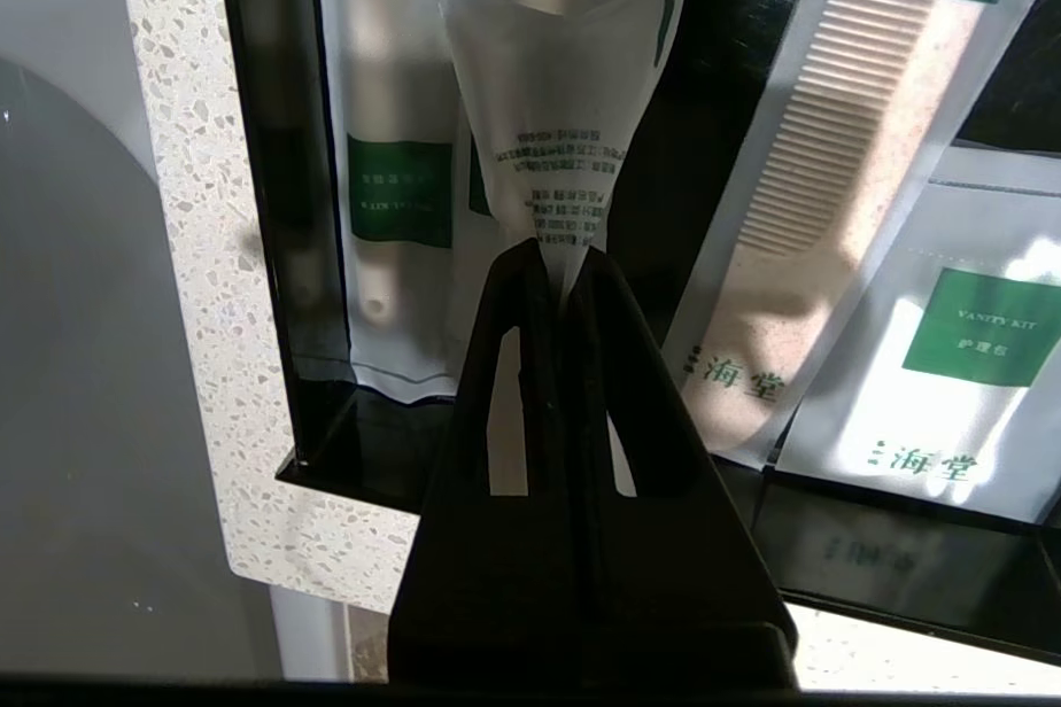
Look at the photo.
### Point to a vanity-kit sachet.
974,340

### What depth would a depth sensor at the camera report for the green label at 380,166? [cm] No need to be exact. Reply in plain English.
Approximately 18 cm.

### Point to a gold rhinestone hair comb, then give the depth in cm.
No gold rhinestone hair comb in view, so I can't say.

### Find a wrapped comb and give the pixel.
823,178

